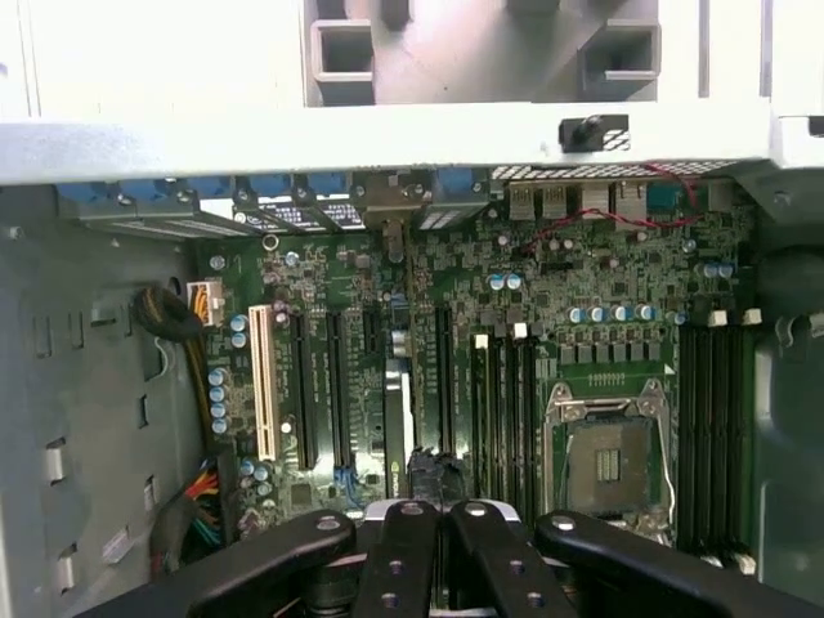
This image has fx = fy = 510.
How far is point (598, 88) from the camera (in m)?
0.280
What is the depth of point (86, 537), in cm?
18.5
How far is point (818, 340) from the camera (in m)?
0.259
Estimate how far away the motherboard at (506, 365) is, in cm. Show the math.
True size ≈ 31.8 cm
Opposite edges: (209, 363), (751, 368)
Size in the image = √((751 − 209)² + (368 − 363)²) = 542 px
Depth = focal length × true size / size in the image = 510 × 31.8 / 542 = 29.9 cm
